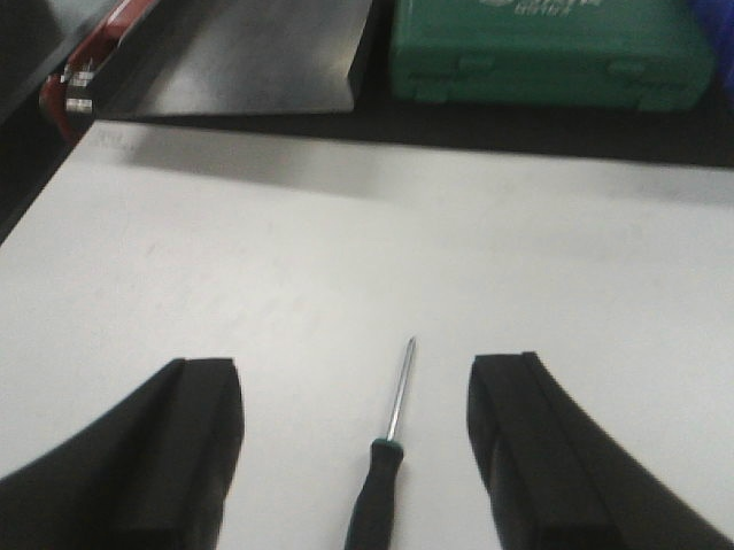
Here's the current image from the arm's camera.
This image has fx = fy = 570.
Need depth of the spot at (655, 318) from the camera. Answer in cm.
Estimated at 51.9 cm.
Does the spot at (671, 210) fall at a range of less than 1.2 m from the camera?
yes
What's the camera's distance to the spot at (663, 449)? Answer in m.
It's about 0.447 m away.
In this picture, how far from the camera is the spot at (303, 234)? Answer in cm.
Approximately 58.6 cm.
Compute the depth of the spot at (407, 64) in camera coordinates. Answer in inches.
About 24.6 in from the camera.
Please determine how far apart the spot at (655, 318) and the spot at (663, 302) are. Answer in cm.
Roughly 2.2 cm.
